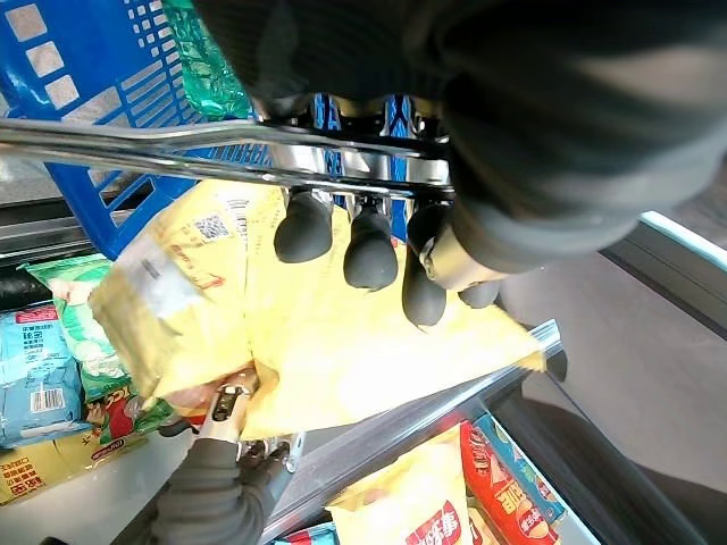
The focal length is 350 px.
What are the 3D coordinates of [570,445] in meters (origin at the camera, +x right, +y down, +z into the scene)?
(0.483, 0.370, 0.861)

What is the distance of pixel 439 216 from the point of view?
0.11 metres

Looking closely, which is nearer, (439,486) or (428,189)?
(428,189)

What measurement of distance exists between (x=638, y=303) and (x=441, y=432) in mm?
508

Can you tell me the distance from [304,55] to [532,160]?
4.8cm

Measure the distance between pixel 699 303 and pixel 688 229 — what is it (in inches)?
4.85

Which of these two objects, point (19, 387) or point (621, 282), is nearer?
point (19, 387)

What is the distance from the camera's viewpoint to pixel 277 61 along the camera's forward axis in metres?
0.07

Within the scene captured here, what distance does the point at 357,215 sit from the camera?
0.428 ft

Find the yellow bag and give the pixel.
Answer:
(342, 353)

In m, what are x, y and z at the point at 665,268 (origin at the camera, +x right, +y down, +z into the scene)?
(0.508, -0.043, 0.614)

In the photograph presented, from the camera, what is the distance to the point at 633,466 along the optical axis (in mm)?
744

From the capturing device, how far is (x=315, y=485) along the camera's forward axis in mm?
349

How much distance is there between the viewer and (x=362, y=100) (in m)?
0.08

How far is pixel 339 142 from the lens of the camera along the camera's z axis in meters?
0.10

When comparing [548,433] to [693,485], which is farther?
[548,433]

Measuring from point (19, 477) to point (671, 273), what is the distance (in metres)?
1.06

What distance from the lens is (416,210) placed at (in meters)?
0.12
